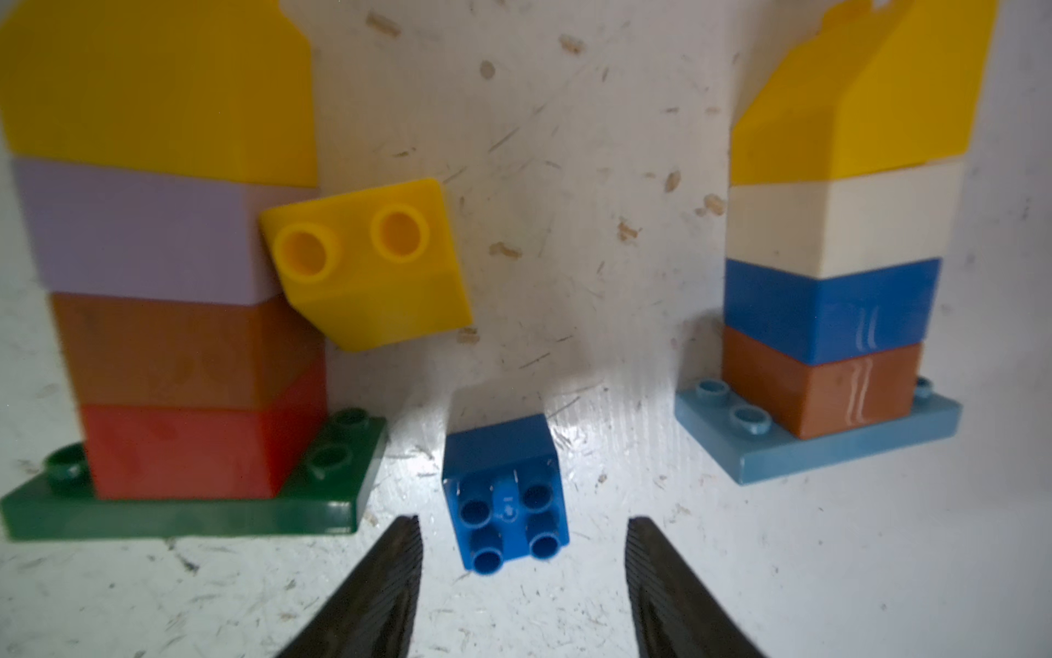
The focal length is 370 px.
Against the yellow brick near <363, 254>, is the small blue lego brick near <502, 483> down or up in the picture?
down

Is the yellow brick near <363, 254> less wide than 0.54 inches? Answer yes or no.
no

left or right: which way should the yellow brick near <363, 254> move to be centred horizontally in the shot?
right

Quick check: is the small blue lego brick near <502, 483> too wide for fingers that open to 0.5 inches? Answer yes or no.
yes

